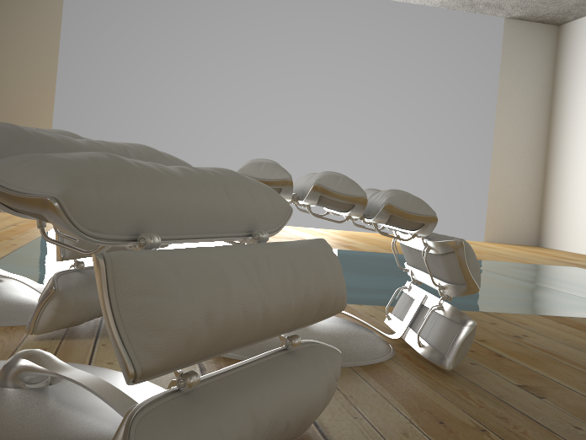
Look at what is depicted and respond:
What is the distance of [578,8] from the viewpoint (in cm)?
734

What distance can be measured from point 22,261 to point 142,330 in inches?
95.1

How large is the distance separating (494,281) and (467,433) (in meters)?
2.67

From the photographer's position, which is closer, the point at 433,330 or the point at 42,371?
the point at 42,371

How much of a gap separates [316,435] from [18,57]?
672cm

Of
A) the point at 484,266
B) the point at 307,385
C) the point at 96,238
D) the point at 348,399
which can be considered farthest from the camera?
the point at 484,266

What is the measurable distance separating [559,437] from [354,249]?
3907 mm

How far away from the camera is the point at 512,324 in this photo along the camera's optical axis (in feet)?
8.06

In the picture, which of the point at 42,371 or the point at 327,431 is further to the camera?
the point at 327,431

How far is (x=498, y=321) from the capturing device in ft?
8.15

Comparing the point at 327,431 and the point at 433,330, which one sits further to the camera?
the point at 433,330

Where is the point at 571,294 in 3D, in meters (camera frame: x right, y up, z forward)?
(1.32, -0.35, 3.52)

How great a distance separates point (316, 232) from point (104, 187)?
6.23m

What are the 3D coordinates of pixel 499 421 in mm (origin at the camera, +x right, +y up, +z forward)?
(365, -356, 1321)

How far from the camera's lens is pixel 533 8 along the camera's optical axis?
7505mm

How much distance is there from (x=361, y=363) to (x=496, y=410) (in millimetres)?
359

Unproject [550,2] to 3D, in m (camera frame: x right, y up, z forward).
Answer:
(2.55, 2.15, 7.26)

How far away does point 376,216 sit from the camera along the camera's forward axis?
64.1 inches

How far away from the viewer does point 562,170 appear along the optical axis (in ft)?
25.8

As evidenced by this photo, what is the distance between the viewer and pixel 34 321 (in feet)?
5.29

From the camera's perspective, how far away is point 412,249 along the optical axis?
1.95 m

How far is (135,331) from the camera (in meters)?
0.70

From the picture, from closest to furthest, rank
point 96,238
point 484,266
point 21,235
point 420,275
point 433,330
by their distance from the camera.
point 96,238 < point 433,330 < point 420,275 < point 21,235 < point 484,266
